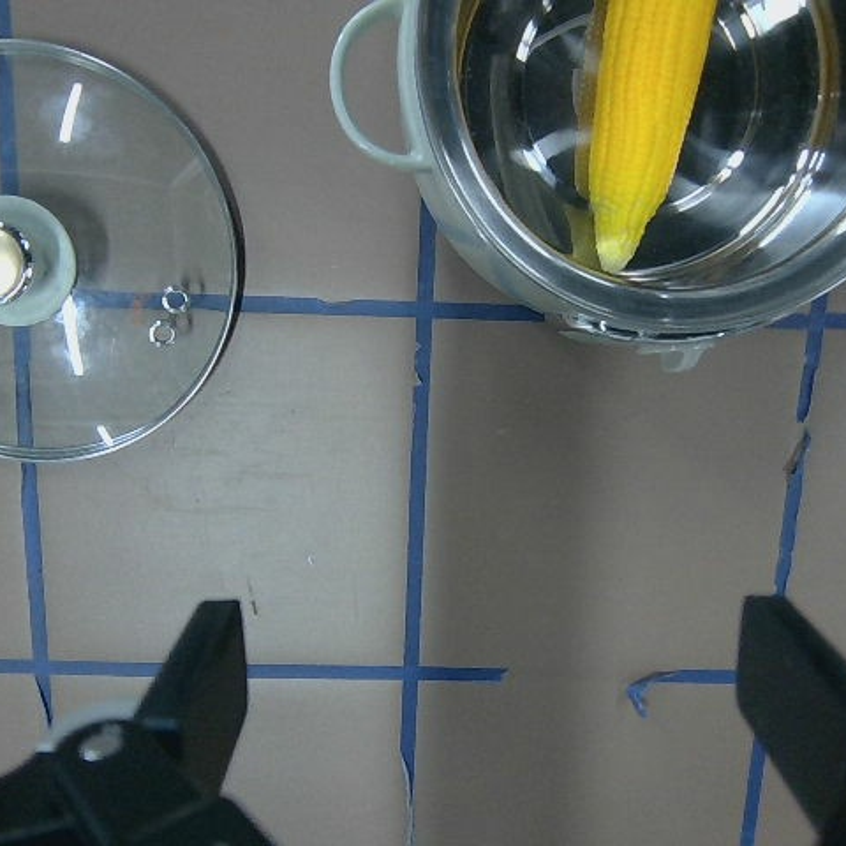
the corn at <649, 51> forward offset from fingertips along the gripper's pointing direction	0.26 meters.
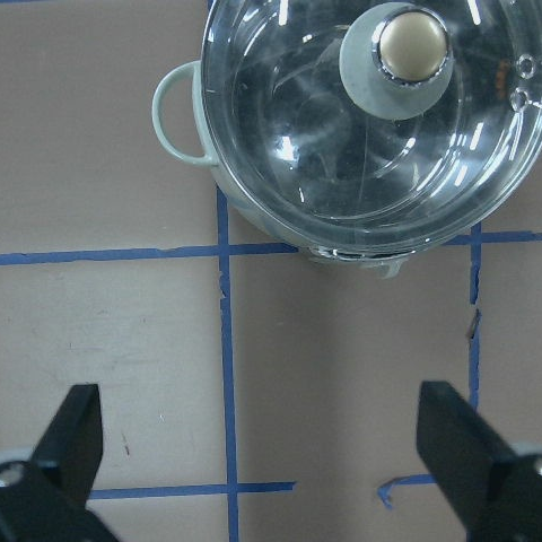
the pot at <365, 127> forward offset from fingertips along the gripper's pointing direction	0.31 meters.
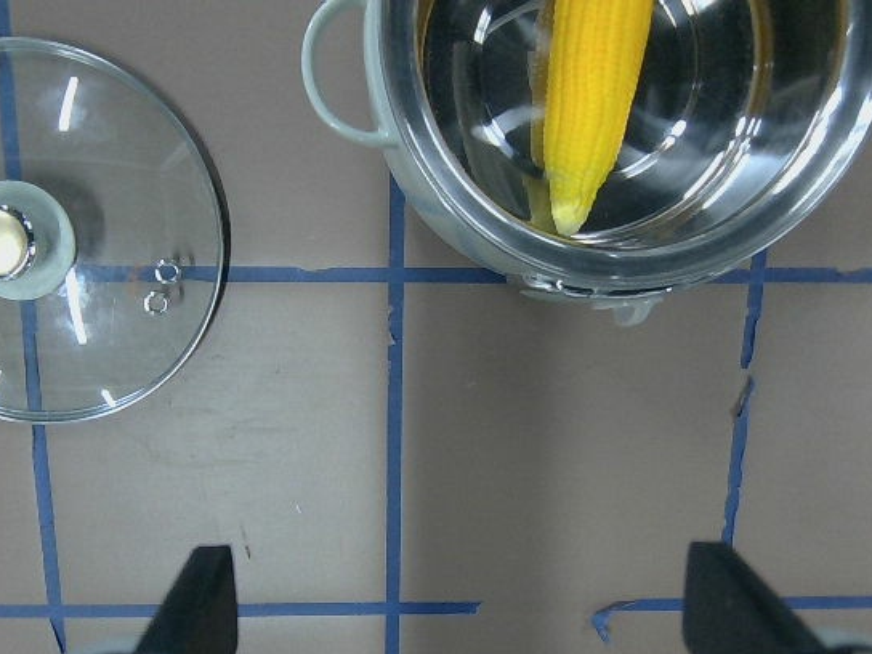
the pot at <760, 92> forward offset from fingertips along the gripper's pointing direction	0.28 meters.
